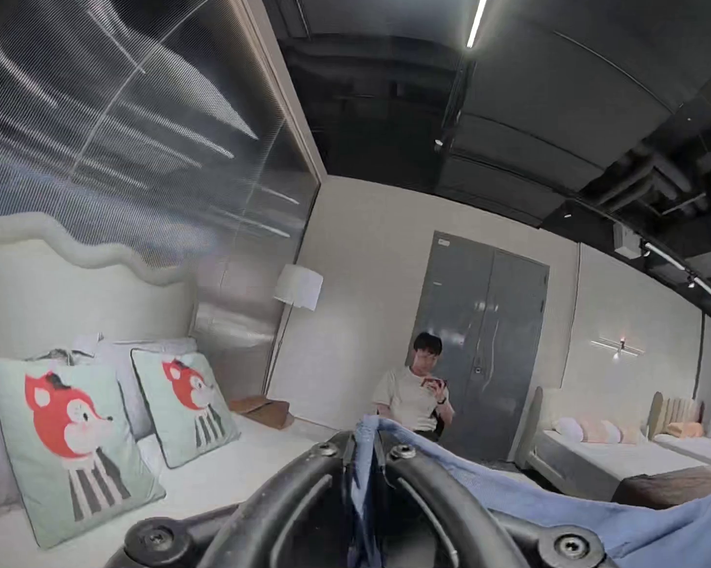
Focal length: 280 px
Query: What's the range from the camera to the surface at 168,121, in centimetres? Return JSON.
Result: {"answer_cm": 95}
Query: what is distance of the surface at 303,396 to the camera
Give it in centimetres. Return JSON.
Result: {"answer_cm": 271}
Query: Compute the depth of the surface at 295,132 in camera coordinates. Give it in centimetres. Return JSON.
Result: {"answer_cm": 221}
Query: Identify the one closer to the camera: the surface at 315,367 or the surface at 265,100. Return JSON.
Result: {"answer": "surface at 265,100"}
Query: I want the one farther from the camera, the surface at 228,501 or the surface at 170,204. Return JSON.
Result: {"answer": "surface at 170,204"}
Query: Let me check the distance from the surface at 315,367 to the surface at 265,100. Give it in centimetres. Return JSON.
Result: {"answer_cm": 245}
